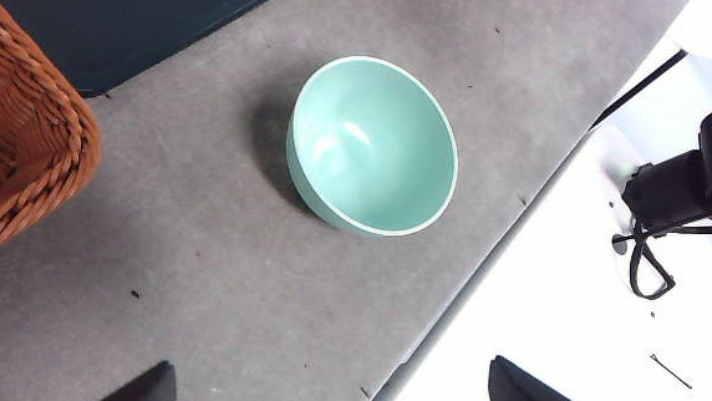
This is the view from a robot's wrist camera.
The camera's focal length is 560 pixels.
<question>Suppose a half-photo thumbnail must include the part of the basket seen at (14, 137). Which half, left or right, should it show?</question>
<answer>left</answer>
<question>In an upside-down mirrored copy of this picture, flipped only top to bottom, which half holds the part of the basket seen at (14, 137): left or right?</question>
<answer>left</answer>
